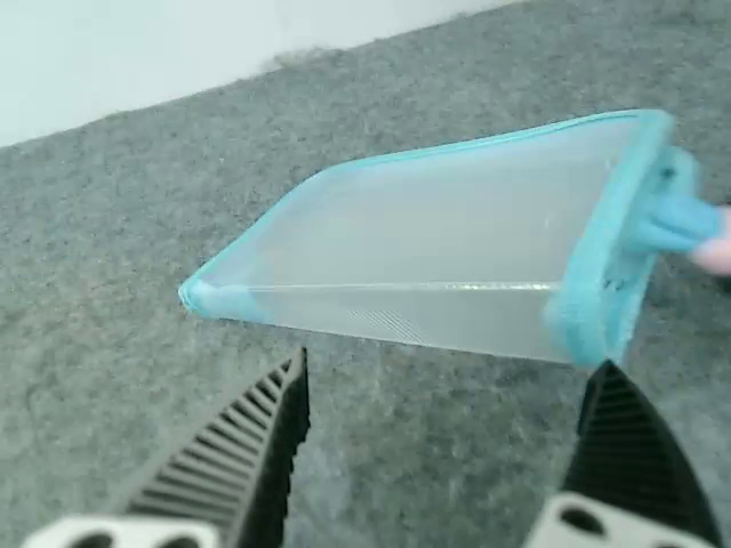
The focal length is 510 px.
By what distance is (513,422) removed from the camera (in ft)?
0.744

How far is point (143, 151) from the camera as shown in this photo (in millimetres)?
390

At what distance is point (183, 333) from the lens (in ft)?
0.917

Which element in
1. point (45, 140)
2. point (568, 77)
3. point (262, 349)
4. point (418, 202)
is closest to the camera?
point (418, 202)

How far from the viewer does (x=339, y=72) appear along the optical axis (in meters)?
0.421

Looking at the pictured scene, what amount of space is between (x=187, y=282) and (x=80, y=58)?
0.230 meters

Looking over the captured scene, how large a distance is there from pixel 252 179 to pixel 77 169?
14.3 cm

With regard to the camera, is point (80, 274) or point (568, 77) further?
point (568, 77)

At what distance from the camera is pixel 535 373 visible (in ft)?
0.786

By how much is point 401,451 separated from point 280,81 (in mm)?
319

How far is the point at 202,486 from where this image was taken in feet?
0.266

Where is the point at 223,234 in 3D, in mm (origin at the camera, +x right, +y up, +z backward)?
(-88, 25, -323)

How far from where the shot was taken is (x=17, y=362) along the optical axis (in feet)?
0.928

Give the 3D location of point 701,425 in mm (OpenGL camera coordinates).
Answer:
(142, -63, -216)

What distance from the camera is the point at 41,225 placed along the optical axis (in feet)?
1.157

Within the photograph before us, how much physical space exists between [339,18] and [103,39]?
181 millimetres

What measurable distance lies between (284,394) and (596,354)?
0.090m

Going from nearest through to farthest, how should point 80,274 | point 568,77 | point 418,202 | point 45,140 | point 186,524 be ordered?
point 186,524, point 418,202, point 80,274, point 568,77, point 45,140

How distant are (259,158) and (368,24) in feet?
0.533

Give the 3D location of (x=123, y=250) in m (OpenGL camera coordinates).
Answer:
(-0.151, 0.015, -0.327)

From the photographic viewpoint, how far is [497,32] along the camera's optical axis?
16.73 inches

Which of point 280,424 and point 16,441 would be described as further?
point 16,441

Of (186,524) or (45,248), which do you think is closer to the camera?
(186,524)
